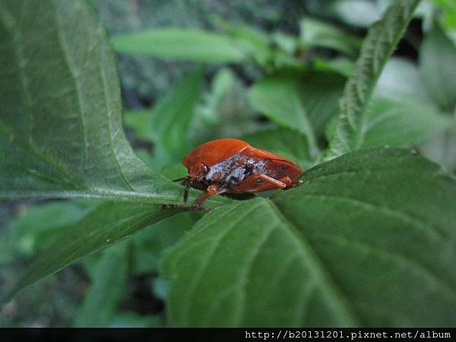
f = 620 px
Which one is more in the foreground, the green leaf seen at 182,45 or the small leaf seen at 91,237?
small leaf
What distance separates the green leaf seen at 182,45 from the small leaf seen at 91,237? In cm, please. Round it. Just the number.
11
